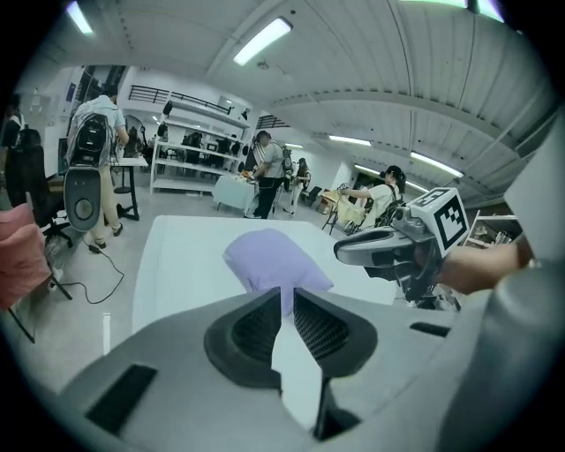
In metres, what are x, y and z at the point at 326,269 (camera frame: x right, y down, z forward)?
(0.140, 0.159, 0.424)

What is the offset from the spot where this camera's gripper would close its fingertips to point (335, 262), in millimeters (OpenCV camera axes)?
(186, 101, 375)

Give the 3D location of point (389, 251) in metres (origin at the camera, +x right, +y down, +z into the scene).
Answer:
(0.133, 0.036, 0.141)

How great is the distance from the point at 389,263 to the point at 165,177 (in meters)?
3.967

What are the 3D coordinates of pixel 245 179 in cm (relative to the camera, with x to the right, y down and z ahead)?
(-76.0, -84.4, 248.4)

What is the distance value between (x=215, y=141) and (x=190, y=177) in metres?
1.273

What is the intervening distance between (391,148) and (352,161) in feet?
7.733

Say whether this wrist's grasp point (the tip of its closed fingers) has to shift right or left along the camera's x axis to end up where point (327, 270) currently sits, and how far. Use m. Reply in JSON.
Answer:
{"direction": "right", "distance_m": 0.137}

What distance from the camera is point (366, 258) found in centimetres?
15.5

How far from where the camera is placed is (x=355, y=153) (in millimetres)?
4735

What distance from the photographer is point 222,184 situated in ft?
7.115

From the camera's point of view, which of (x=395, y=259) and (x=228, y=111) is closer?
(x=395, y=259)

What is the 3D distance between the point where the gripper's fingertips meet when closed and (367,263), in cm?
11.1

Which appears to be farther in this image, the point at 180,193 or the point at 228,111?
the point at 228,111

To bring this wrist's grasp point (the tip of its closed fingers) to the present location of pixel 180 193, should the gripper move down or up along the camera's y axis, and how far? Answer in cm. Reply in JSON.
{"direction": "up", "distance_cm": 68.2}

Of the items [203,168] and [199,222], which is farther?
[203,168]

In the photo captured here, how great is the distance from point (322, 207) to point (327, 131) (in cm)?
283.3

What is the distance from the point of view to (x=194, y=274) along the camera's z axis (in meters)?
0.243

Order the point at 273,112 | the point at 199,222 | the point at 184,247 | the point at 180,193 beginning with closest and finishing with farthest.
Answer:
the point at 184,247
the point at 199,222
the point at 180,193
the point at 273,112

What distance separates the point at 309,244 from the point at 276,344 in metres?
0.407

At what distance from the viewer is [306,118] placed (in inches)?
133.60

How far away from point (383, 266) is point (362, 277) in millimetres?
369

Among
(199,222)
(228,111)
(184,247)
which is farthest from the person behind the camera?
(228,111)

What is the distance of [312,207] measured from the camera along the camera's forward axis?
18.194ft

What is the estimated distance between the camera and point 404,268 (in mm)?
148

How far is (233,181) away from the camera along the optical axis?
2178 millimetres

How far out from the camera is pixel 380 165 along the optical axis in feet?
14.842
